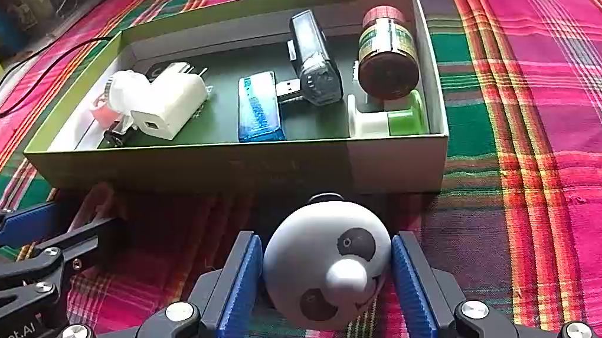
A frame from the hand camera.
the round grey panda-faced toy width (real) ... 1.5 inches
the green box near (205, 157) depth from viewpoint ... 5.8 inches
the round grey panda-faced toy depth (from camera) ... 4.2 inches
